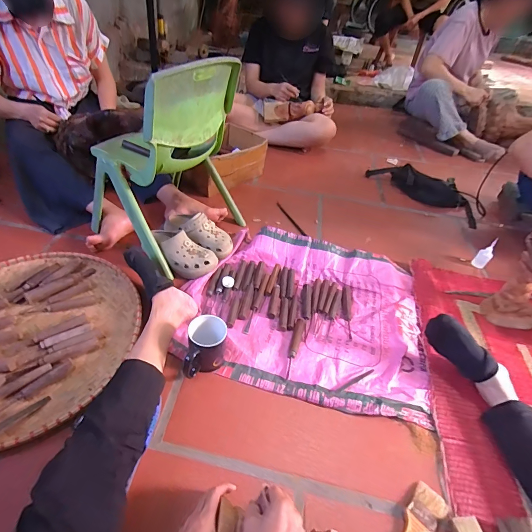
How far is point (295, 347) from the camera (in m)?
0.760
